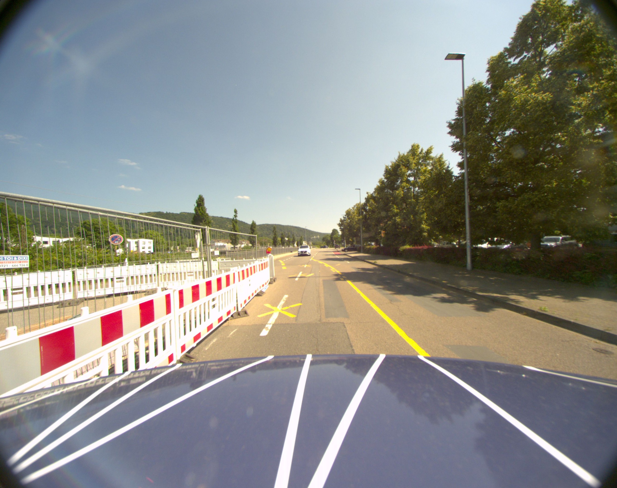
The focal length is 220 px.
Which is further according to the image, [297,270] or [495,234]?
[297,270]

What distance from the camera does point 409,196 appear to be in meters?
21.2

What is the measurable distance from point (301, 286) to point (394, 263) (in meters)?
9.85

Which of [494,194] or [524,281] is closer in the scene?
[524,281]

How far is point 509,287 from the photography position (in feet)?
23.5

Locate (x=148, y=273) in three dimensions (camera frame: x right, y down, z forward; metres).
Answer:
(-6.00, 0.99, 8.05)

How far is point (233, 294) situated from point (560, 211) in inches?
398

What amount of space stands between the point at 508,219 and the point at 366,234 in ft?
86.2

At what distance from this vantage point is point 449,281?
8849 mm

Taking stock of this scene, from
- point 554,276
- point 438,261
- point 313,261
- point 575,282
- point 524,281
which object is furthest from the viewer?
point 313,261

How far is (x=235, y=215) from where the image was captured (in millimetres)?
25479

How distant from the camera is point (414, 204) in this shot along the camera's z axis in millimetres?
20436

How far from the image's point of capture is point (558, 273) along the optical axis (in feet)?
22.2

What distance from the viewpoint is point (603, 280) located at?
573 centimetres

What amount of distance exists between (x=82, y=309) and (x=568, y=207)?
15777 millimetres

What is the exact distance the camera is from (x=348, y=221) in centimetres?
5013

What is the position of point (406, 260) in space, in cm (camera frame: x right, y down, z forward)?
(766, 113, 1710)

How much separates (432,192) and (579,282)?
8.24m

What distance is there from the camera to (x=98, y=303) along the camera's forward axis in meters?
7.21

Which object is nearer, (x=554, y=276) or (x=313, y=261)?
(x=554, y=276)

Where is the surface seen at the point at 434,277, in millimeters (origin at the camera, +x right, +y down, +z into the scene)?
(5640, 1388, 9794)

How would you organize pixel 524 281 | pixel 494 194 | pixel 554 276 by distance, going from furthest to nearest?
pixel 494 194 → pixel 524 281 → pixel 554 276

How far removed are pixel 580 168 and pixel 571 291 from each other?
3.53m
